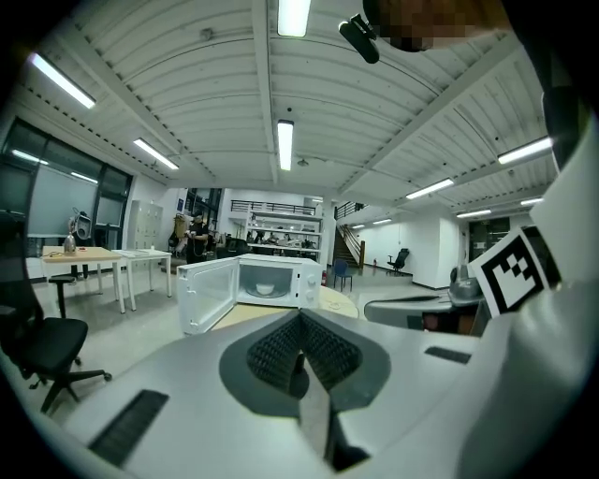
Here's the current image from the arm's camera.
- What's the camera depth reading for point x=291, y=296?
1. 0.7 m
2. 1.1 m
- 1. 0.7 m
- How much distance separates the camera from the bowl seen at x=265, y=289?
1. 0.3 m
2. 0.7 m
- 2. 0.7 m
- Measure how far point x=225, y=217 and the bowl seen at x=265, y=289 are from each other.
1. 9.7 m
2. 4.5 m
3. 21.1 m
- 2. 4.5 m
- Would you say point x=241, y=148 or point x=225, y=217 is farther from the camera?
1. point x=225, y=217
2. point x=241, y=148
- 1. point x=225, y=217
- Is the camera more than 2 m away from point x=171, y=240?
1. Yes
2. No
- 1. Yes
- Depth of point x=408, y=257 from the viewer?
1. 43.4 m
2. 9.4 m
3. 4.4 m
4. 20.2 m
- 3. 4.4 m
